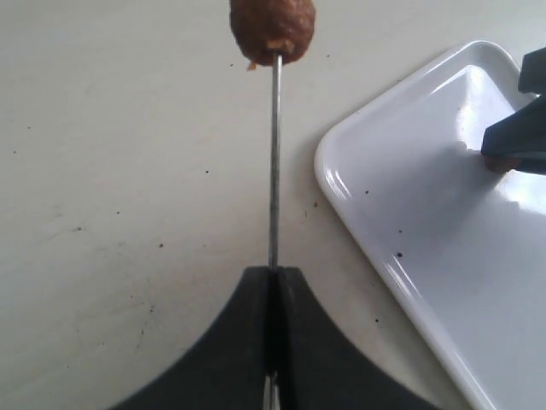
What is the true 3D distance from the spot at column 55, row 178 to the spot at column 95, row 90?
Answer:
Around 0.056 m.
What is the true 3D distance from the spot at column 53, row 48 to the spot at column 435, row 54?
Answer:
Around 0.263 m.
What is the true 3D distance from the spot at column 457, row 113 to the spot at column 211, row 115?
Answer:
Around 0.183 m.
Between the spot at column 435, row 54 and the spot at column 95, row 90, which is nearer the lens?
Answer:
The spot at column 95, row 90.
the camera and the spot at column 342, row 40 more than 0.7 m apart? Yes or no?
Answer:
No.
